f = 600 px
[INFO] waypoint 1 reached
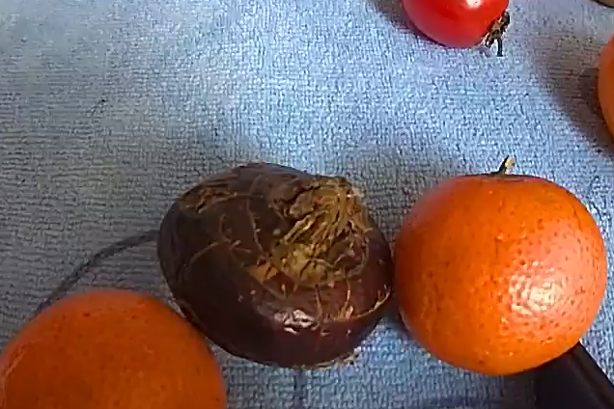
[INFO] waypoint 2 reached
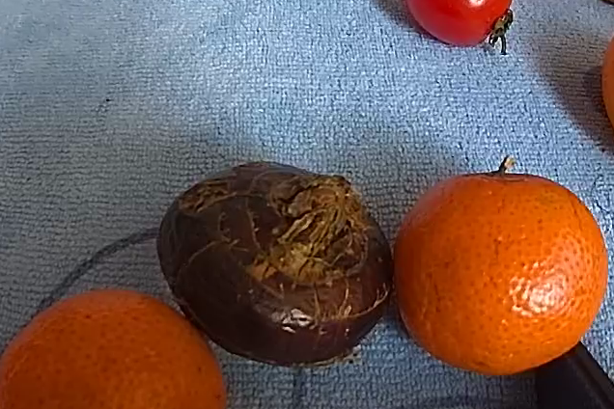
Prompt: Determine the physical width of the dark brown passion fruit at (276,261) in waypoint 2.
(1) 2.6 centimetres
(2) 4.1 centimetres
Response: (2) 4.1 centimetres

